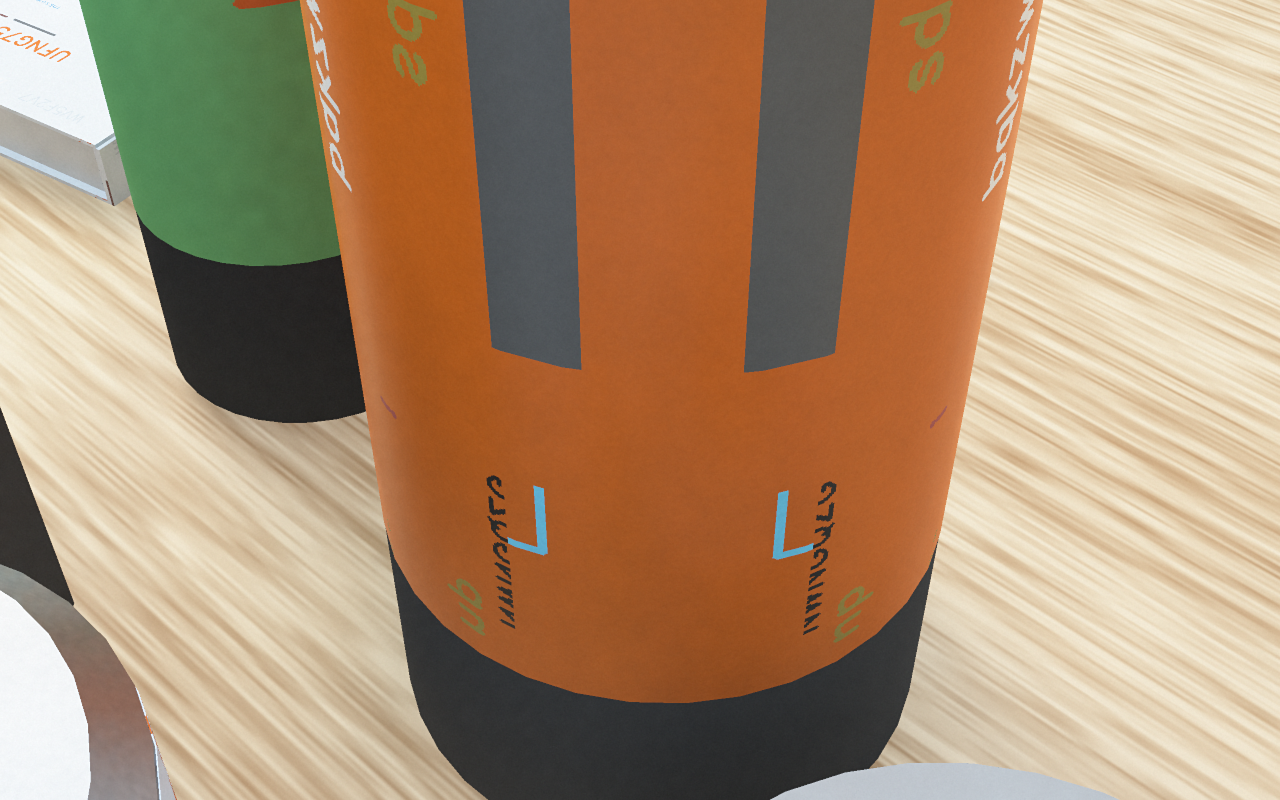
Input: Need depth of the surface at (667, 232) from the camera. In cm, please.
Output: 16.7 centimetres.
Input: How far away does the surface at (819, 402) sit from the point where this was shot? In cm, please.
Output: 18.8 centimetres.
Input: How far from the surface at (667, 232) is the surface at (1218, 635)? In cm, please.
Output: 16.2 centimetres.
